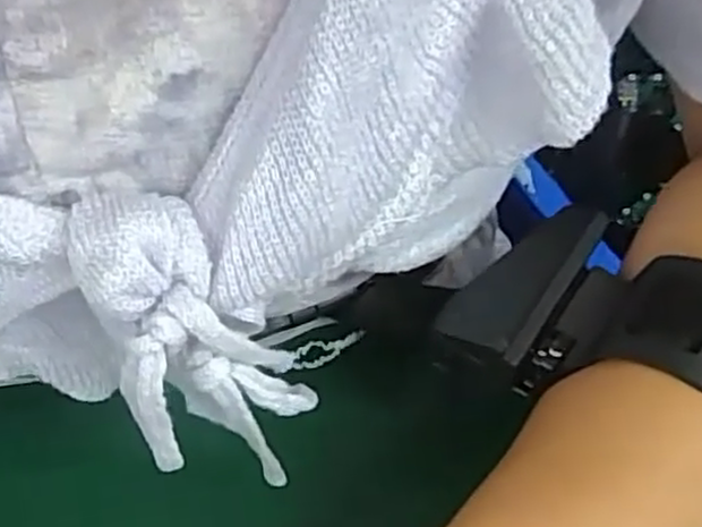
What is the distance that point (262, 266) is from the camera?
0.549 feet

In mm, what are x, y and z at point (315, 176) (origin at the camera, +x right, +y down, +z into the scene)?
(-8, -17, 167)

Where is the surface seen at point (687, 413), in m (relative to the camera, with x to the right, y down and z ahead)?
(0.082, 0.038, 0.206)

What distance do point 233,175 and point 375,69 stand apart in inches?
1.32

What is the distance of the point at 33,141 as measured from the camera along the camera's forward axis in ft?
0.525

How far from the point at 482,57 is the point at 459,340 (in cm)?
8.6

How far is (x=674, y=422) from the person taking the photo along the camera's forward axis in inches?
8.09

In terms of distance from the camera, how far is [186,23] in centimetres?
15.9

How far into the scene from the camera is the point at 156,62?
6.30 inches

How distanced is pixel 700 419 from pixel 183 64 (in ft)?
0.487

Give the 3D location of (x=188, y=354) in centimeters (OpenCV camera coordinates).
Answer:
(-3.6, 2.0, 17.8)

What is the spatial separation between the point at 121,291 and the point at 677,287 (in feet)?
0.485

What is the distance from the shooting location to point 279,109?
0.514ft

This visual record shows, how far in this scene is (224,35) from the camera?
16.2 centimetres

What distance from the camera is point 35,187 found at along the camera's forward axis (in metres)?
0.165

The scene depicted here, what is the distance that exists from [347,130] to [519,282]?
0.108 m

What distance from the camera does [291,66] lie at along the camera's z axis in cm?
15.5
